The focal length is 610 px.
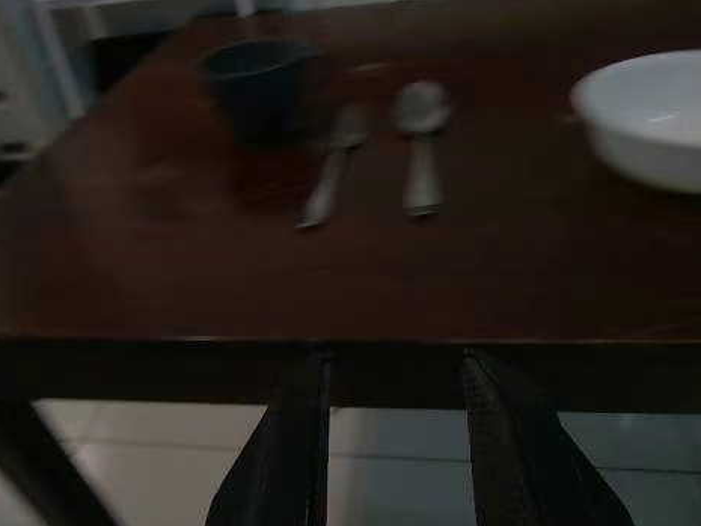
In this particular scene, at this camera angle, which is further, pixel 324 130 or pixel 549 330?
pixel 324 130

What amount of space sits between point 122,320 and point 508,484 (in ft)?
0.97

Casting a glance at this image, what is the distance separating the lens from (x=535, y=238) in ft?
1.14

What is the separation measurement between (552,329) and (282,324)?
130mm

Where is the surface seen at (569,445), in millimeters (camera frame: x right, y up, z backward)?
(28, -24, -80)

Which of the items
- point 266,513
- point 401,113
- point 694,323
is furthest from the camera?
point 401,113

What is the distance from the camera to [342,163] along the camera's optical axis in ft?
1.49

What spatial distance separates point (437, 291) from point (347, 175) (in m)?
0.15

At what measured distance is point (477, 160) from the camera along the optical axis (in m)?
0.43

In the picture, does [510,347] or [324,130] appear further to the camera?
[324,130]

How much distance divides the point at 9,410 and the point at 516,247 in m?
0.38

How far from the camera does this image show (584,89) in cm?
41.4

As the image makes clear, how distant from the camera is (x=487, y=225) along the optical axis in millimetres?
363

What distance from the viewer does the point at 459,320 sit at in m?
0.30

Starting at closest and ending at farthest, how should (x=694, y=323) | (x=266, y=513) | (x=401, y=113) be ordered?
1. (x=266, y=513)
2. (x=694, y=323)
3. (x=401, y=113)

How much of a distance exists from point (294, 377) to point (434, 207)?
301 millimetres

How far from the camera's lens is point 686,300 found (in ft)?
0.96

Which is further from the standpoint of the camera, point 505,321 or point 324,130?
point 324,130

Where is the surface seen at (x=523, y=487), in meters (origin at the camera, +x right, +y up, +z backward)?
(0.021, -0.027, -0.072)

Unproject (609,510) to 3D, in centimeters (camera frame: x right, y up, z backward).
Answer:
(3.0, -2.9, -7.1)

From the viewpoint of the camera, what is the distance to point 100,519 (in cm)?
56.4

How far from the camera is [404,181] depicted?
0.42 meters

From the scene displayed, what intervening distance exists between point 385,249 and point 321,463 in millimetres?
281
